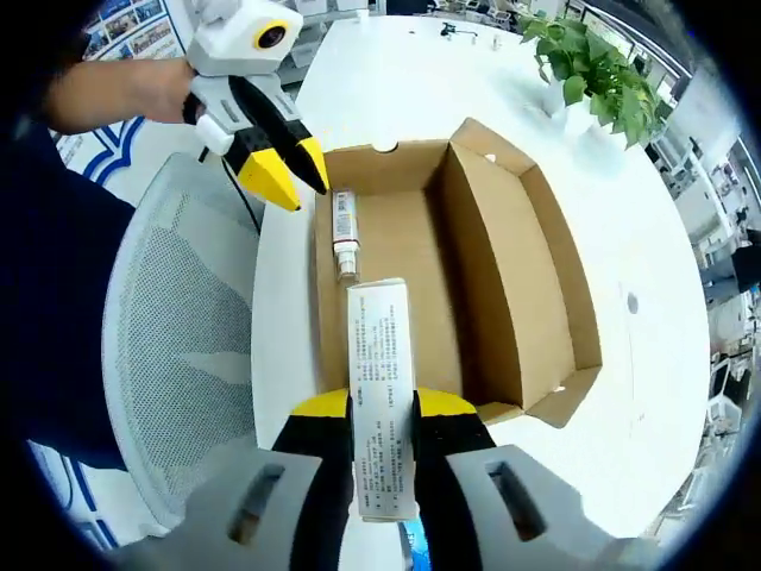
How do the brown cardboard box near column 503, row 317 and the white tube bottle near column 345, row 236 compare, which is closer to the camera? the brown cardboard box
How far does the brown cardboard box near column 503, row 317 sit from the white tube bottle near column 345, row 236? 18.8 cm
